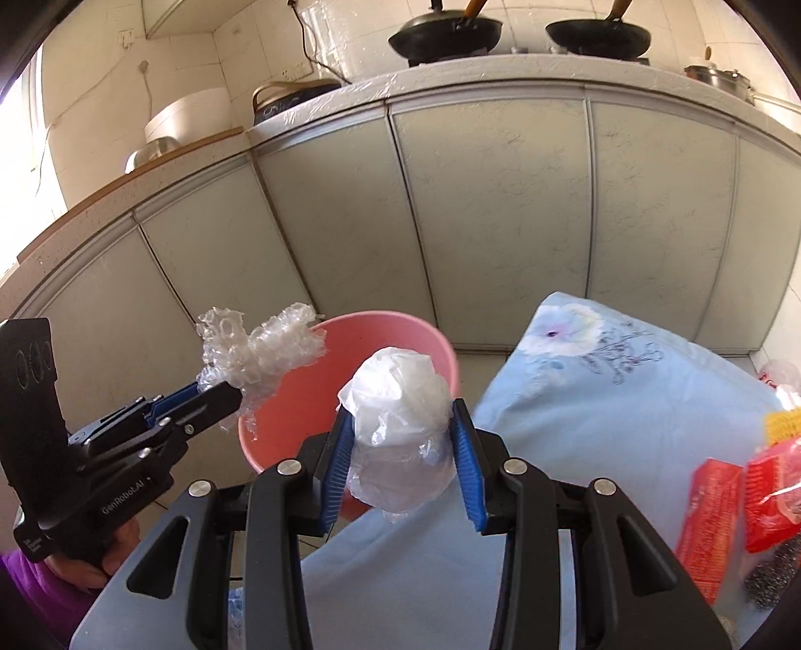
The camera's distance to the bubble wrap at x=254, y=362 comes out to 15 cm.
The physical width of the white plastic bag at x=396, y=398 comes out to 3 cm.
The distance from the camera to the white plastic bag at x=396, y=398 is 10 cm.
